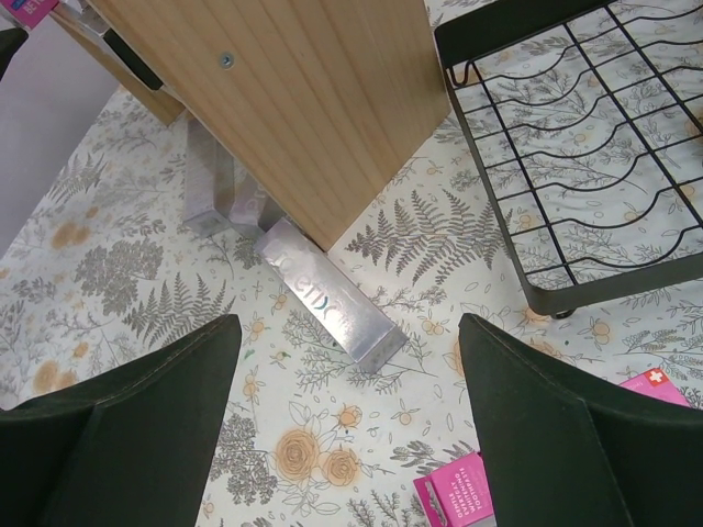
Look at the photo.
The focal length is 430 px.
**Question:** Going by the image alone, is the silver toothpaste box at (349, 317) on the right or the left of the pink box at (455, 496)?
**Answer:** left

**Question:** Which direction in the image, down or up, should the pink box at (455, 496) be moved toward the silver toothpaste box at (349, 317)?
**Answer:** up

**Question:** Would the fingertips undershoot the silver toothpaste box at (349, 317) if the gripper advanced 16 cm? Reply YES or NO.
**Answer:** NO

